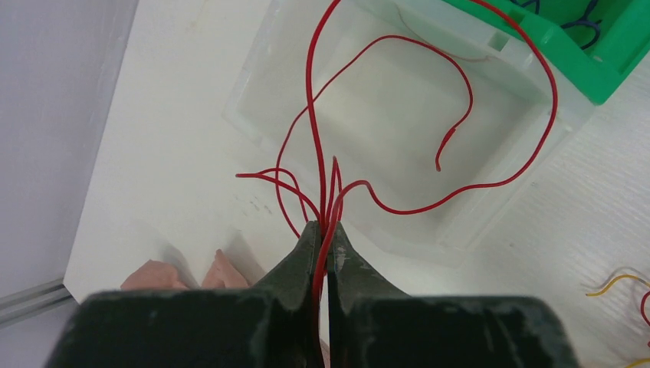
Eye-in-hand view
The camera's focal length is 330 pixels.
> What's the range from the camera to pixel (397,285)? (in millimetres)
Its depth is about 265 mm.
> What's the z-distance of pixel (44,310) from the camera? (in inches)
It's roughly 19.6 in from the lens.
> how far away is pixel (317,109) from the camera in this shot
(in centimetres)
Roughly 27.5 cm from the viewpoint.
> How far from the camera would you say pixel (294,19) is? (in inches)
The depth is 8.1 in.
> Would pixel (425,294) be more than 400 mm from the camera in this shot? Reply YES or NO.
NO
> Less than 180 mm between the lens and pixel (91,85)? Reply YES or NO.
NO
